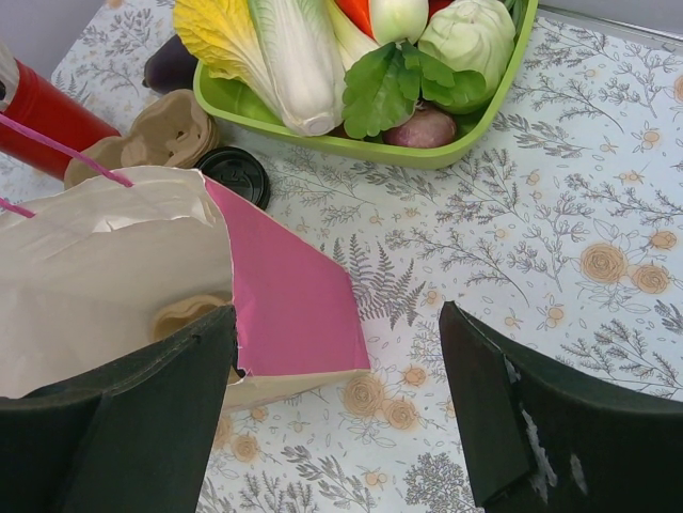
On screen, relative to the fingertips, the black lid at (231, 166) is higher.
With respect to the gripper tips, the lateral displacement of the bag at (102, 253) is 17.4 cm left.
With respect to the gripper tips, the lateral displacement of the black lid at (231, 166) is 13.5 cm left.
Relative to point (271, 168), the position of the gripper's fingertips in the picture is lower.
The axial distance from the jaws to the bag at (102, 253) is 11.8 cm.
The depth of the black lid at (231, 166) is 50.8 cm.
